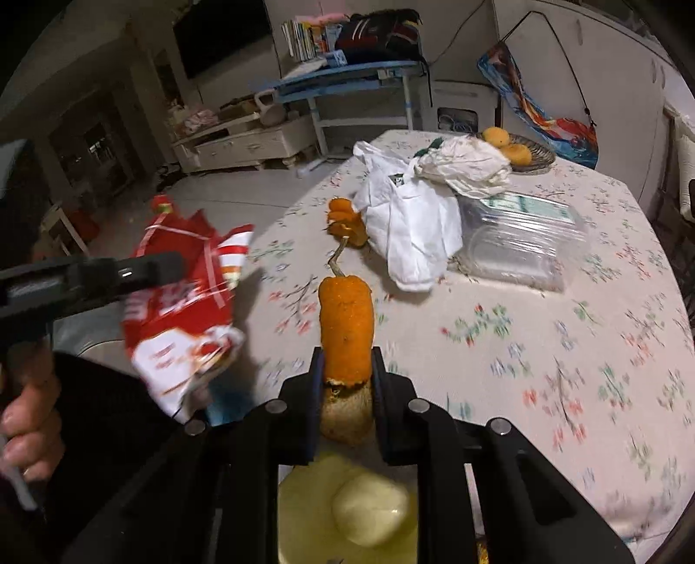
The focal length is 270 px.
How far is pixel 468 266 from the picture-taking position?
7.75 inches

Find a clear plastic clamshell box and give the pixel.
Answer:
(521, 243)

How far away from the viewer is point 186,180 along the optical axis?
7.027ft

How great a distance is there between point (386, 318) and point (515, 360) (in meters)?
0.092

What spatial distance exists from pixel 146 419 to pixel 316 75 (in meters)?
1.221

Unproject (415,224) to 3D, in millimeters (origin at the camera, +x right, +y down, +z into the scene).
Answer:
(45, -44, 171)

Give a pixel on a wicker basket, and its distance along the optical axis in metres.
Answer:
(539,154), 0.295 metres

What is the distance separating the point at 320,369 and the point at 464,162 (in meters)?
0.168

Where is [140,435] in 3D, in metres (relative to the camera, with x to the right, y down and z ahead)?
(-0.207, 0.145, 0.177)

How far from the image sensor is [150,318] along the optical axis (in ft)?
0.389

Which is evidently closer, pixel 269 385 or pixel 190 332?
pixel 190 332

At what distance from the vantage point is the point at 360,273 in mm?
214

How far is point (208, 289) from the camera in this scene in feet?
0.460

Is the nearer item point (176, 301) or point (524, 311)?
point (176, 301)

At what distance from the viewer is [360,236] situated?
0.229m

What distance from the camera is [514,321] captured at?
15.8 cm

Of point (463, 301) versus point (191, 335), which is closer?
point (191, 335)

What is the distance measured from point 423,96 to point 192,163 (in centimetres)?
213.5

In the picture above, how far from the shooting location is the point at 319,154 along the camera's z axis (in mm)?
1515
